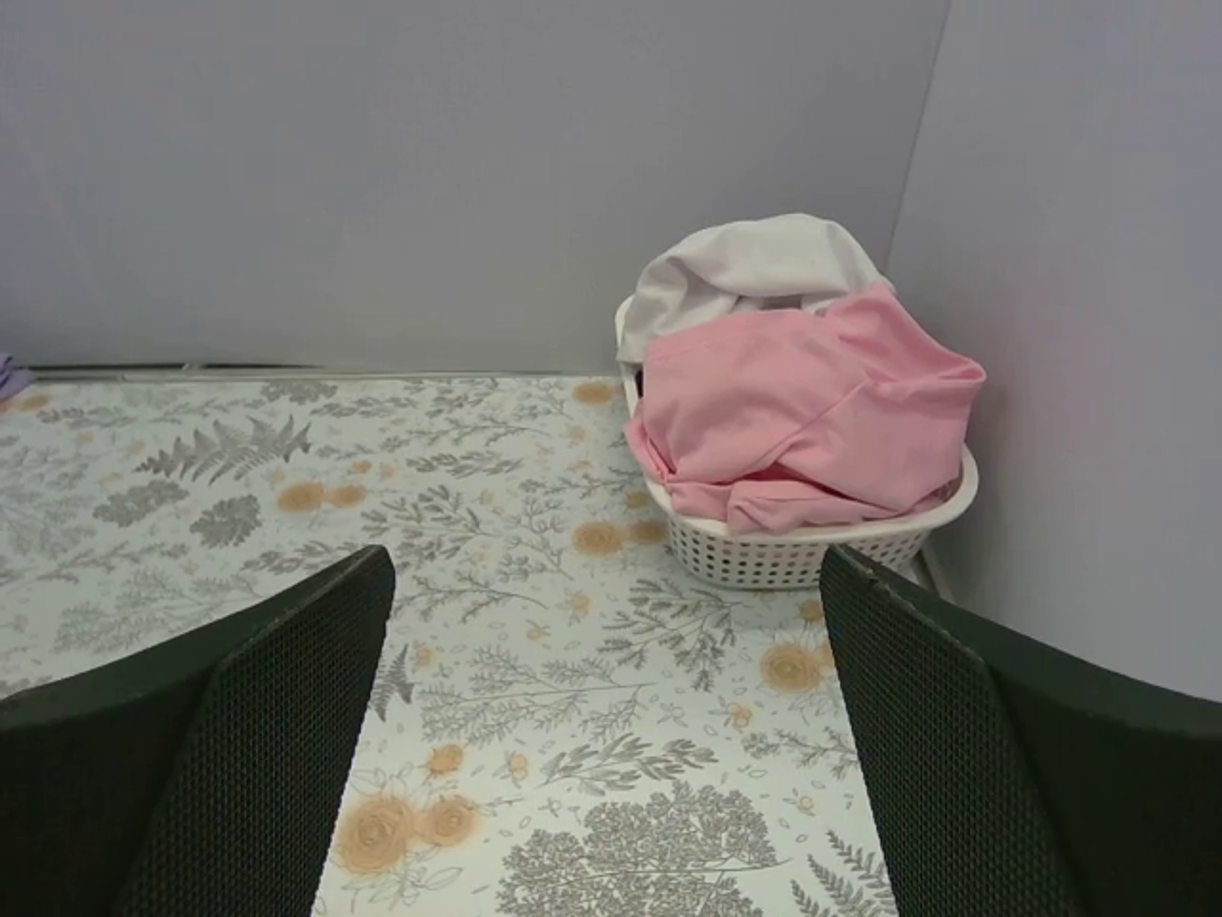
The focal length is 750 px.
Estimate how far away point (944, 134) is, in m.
0.61
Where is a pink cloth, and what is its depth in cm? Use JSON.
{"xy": [787, 419], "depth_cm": 47.9}
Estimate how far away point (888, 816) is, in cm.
11.3
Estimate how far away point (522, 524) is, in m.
0.62
